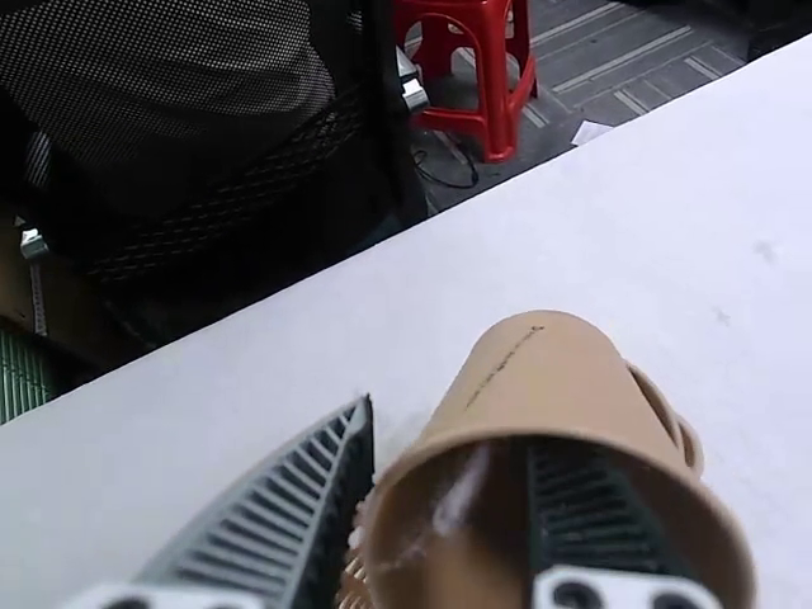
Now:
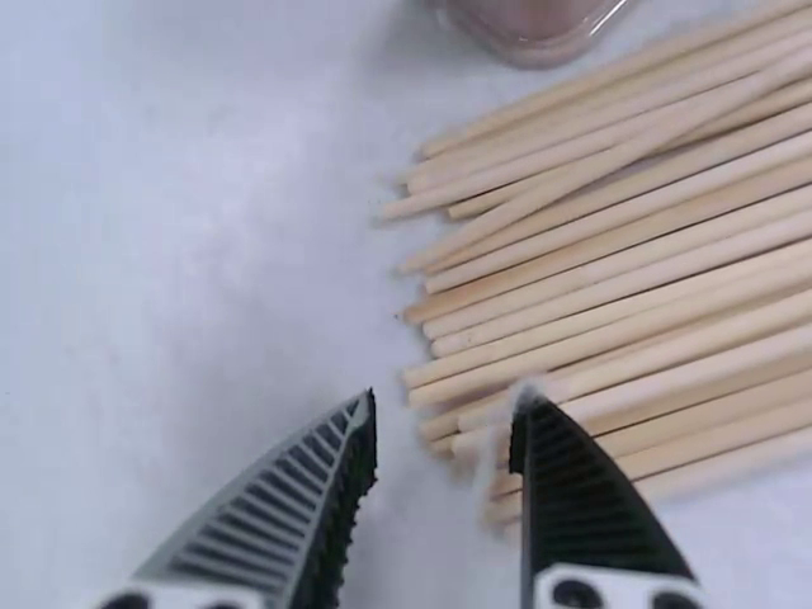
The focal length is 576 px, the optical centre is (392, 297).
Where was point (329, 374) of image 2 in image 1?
out of view
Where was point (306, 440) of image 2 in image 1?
on the gripper
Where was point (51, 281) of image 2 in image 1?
out of view
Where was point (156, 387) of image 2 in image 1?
out of view
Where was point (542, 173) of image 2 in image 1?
out of view
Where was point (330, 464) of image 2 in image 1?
on the gripper
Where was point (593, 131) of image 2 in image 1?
out of view
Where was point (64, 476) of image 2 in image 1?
out of view
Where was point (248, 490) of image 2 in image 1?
on the gripper
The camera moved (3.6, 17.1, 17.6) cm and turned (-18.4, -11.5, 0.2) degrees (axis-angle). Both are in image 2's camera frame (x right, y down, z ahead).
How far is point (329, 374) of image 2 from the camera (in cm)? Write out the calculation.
Same point in image 1: out of view, so can't triangulate
Depth ≈ 15.0 cm
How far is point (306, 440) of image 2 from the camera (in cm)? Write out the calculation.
Same point in image 1: it moves with the camera, so can't triangulate
Depth ≈ 11.5 cm
